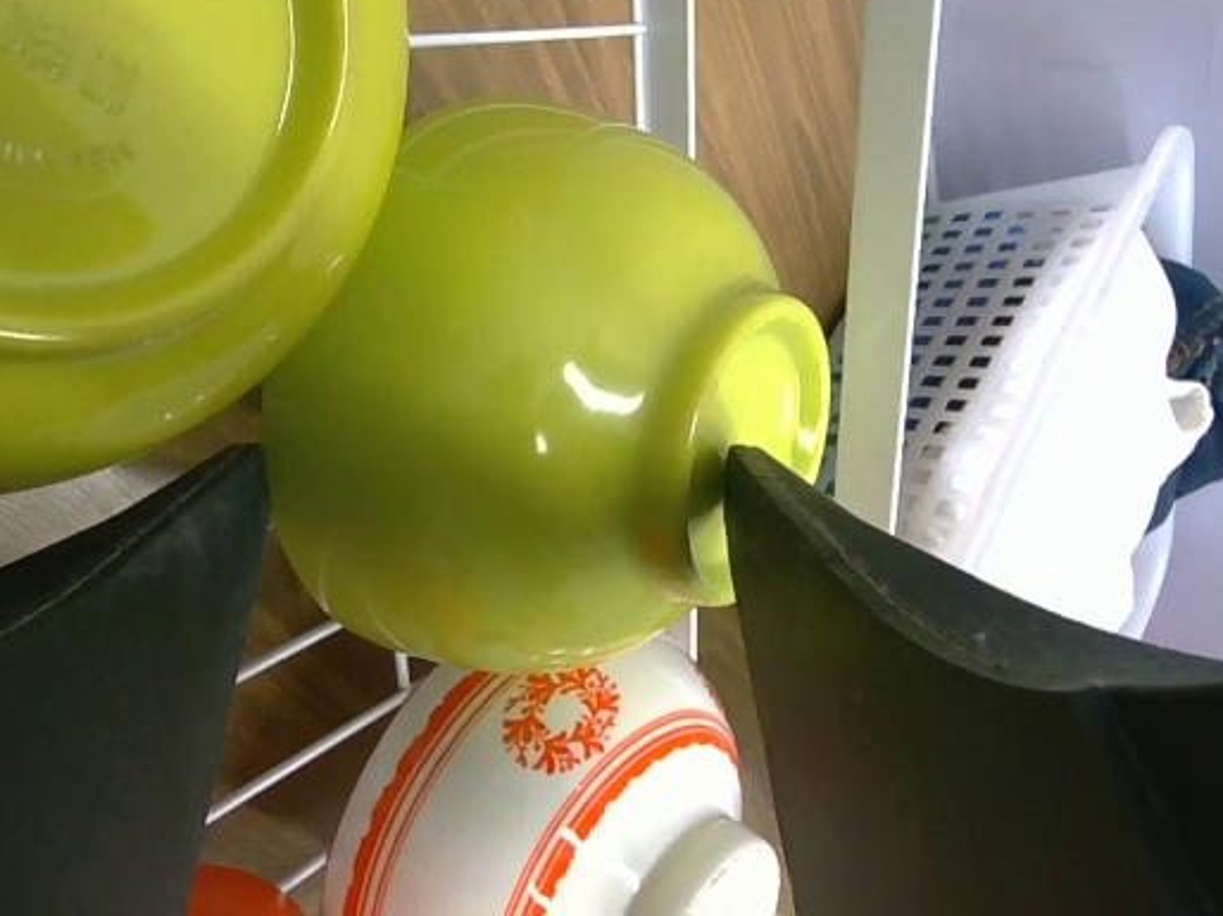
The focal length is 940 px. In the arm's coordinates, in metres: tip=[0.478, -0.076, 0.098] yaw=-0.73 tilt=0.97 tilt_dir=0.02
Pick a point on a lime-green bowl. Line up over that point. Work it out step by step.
Lime-green bowl: pixel (505, 422)
Going straight down, the gripper lands at: (494, 473)
Offset right in the image ≈ -0.013 m
Offset up in the image ≈ 0.016 m
Image right, in the arm's axes = (cos(yaw), sin(yaw)) = (cos(-0.73), sin(-0.73)) = (0.745, -0.667)
Image up, in the arm's axes = (-sin(yaw), cos(yaw)) = (0.667, 0.745)
Move = offset right × image right + offset up × image up = -0.013 × (0.745, -0.667) + 0.016 × (0.667, 0.745) = (0.001, 0.021) m
Goal = tip + move = (0.478, -0.076) + (0.001, 0.021) = (0.479, -0.055) m
Distance to move = √(0.001² + 0.021²) = 0.021 m
Lined up to begin with (within 0.02 m)? 0.021 ≥ 0.02, so no
